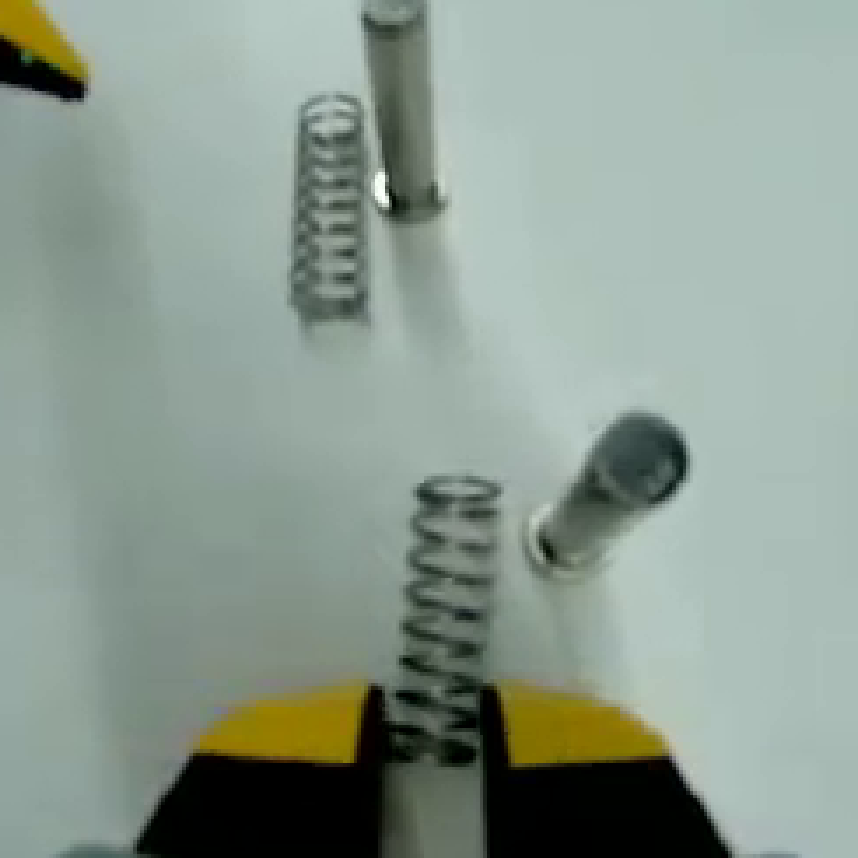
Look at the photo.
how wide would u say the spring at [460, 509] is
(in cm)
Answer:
1.6 cm
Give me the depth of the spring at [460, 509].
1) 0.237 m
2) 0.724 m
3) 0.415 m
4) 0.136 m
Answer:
4) 0.136 m
